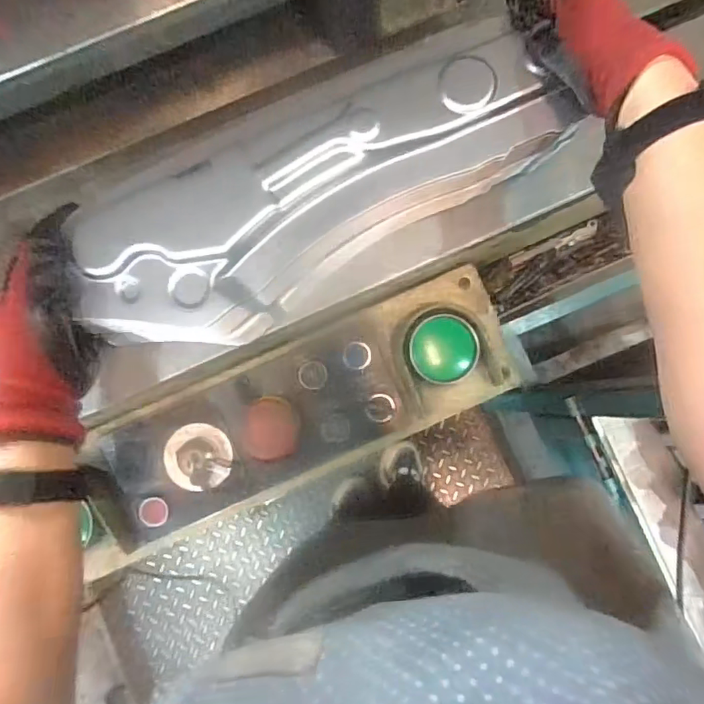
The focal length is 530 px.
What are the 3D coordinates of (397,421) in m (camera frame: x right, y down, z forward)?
(0.048, 0.072, 0.555)

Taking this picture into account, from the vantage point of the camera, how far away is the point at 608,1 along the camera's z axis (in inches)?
13.71

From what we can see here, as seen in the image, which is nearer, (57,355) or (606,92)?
(606,92)

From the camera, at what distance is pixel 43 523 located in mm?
332

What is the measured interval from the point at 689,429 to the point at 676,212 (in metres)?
0.11

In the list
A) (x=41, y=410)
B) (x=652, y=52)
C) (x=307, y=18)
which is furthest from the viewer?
(x=307, y=18)

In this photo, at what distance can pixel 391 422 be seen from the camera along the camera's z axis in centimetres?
55.3

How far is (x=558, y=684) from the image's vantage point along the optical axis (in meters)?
0.17

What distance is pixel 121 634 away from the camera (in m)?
1.19

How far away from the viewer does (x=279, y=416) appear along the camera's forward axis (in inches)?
21.72

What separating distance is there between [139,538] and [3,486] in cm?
20.3

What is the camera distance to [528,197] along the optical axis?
20.30 inches

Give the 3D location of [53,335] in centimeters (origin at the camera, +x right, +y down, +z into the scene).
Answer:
(-21.4, -1.2, 38.3)

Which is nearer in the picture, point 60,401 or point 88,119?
point 60,401

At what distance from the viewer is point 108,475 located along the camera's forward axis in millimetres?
530

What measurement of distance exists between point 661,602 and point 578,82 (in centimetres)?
42.2

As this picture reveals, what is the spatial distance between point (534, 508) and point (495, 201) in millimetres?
363

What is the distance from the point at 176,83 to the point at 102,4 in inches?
4.59

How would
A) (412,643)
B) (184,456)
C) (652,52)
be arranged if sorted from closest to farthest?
(412,643)
(652,52)
(184,456)

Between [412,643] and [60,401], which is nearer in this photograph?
[412,643]

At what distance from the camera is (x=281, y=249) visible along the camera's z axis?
1.489 feet

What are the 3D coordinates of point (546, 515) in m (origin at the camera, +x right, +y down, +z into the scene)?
(0.227, 0.190, 0.622)

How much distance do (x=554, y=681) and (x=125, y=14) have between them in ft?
1.49
